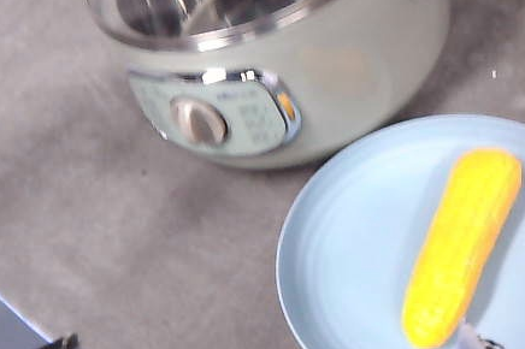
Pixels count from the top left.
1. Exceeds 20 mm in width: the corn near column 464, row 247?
Yes
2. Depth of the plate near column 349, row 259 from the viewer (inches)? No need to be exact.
Around 14 in
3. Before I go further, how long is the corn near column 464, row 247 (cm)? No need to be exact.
Around 13 cm
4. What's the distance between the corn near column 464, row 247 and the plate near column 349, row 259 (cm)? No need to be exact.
Around 8 cm
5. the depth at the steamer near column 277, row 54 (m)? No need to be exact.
Around 0.31 m
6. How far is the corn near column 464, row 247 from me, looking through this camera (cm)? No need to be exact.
Around 30 cm
